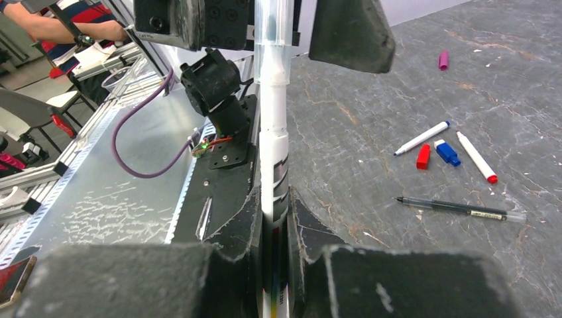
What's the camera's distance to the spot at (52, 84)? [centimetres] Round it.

Depth: 412 centimetres.

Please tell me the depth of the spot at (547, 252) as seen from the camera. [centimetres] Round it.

It's 25 centimetres away.

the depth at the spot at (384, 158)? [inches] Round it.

It's 15 inches away.

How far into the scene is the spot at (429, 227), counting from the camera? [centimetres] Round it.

I'd estimate 30 centimetres.

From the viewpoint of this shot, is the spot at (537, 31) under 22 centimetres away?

Nope.

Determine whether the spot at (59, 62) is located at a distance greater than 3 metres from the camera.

Nope.

